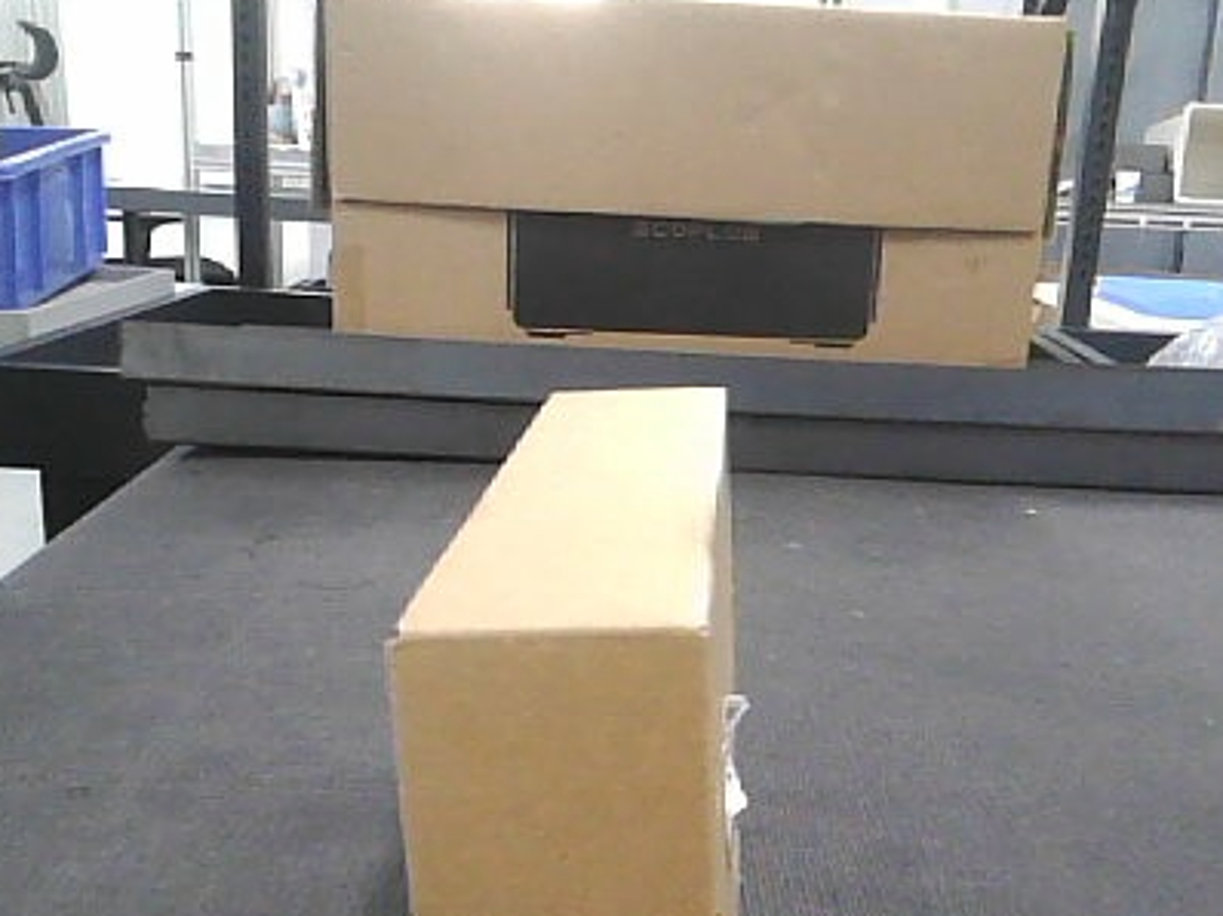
In reality, the large carton at (609, 173) is 0.214 m wide.
The longest visible dimension of the large carton at (609, 173) is 0.467 m.
